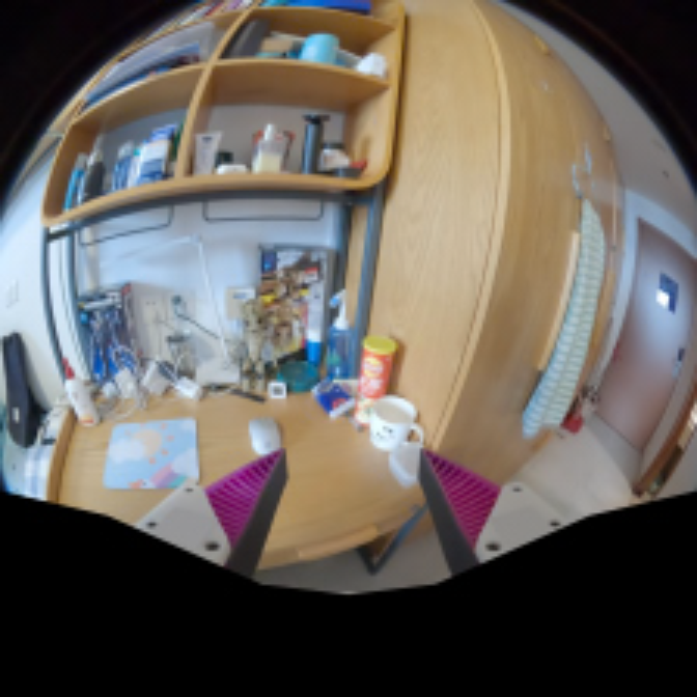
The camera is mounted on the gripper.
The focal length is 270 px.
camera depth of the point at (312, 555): 36.7 centimeters
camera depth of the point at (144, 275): 59.9 centimeters
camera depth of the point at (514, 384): 57.6 centimeters
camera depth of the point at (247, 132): 51.5 centimeters
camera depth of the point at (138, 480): 37.7 centimeters
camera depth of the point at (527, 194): 31.2 centimeters
